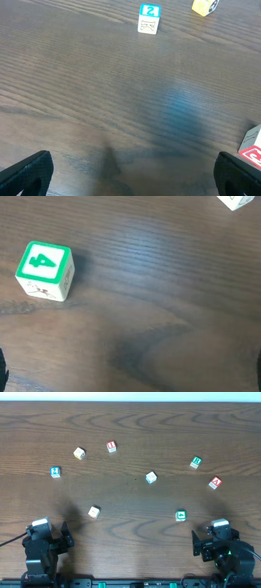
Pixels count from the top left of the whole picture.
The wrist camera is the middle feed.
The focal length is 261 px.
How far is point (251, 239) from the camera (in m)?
0.23
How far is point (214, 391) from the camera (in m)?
0.17
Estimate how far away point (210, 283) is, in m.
0.21
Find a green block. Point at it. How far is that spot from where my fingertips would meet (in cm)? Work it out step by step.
Where the fingertips would meet: pixel (126, 366), depth ≈ 9.5 cm
Green block: pixel (45, 271), depth ≈ 17.0 cm
Forward = object depth - fingertip depth = 17.0 - 9.5 = 7.5 cm
Right of the fingertips ≈ -5.3 cm
Down from the fingertips ≈ -3.4 cm
Total distance = sqrt(forward^2 + right^2 + down^2) = sqrt(7.5^2 + (-5.3)^2 + (-3.4)^2) = 9.8 cm
